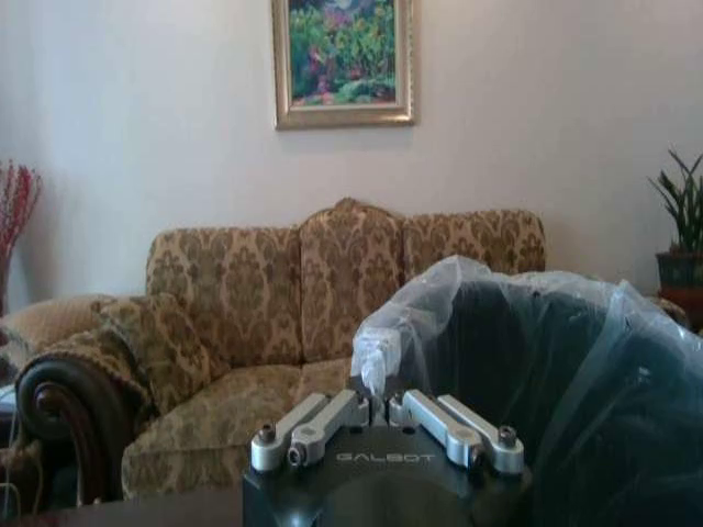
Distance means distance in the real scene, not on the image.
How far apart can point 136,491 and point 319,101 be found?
5.364 ft

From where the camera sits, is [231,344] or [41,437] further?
[231,344]

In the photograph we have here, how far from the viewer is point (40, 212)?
1.957 m

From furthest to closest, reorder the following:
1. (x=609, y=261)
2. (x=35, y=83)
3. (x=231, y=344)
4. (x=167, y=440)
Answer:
(x=609, y=261) > (x=35, y=83) > (x=231, y=344) > (x=167, y=440)

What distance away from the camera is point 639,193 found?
2.246m

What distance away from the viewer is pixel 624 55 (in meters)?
2.205

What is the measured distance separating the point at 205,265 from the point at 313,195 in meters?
0.667

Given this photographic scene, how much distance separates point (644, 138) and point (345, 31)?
1927 millimetres

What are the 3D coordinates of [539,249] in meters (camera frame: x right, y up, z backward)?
(0.963, 0.067, -1.870)

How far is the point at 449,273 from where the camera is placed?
30.8cm

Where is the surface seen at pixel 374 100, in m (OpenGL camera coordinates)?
(0.104, 0.730, -2.093)

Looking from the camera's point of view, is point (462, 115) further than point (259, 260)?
Yes

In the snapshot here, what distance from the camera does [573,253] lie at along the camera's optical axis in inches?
87.53

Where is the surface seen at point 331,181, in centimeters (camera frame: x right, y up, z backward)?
(-14.6, 37.3, -209.1)

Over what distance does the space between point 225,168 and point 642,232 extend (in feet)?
8.459

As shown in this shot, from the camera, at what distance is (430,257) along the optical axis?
1777 mm

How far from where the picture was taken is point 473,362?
311 millimetres

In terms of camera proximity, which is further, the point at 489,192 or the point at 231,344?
the point at 489,192

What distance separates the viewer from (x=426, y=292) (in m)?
0.294

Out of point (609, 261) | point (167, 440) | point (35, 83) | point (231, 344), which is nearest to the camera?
point (167, 440)

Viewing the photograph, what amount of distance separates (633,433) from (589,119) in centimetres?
243.6

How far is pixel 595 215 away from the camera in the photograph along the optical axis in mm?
2228

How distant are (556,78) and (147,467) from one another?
2.540 meters
